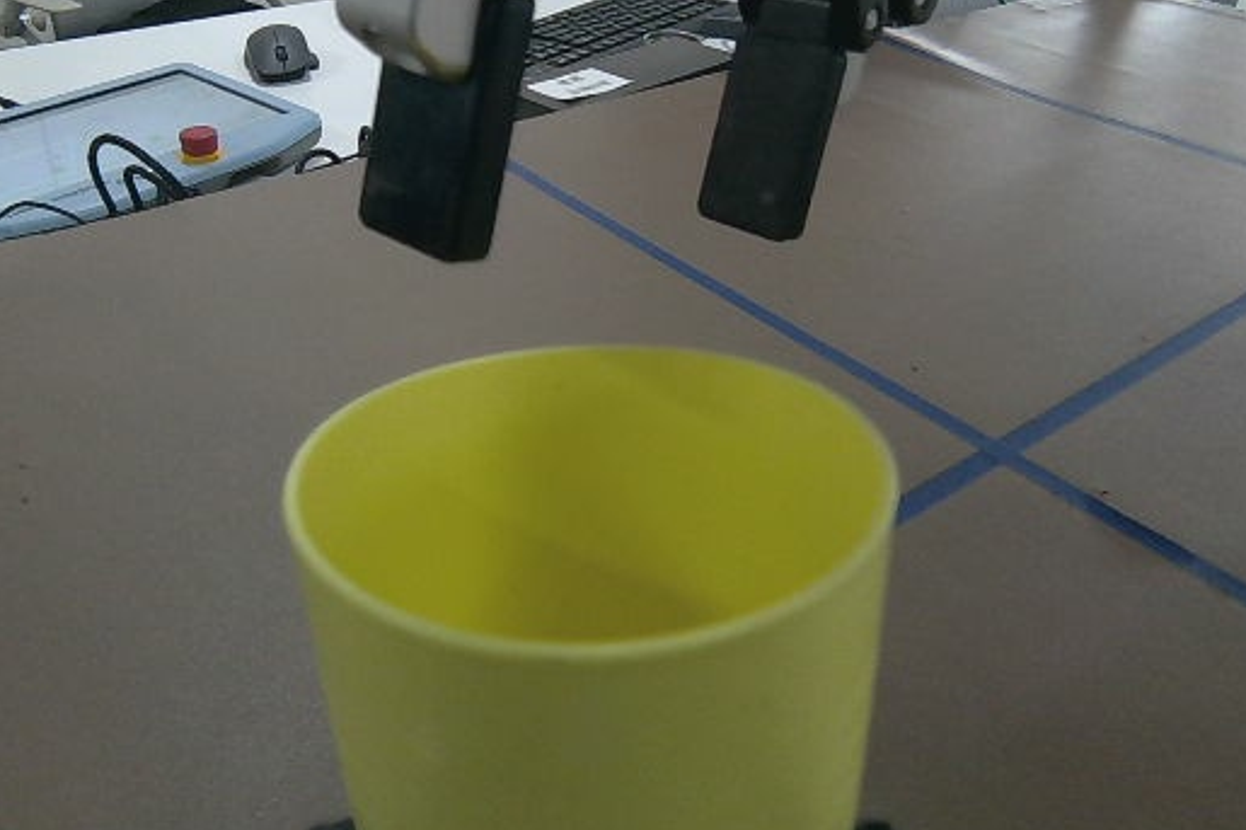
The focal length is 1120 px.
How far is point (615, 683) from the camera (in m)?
0.109
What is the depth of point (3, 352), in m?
0.499
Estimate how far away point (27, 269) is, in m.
0.563
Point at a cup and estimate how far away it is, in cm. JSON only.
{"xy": [596, 567], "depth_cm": 16.9}
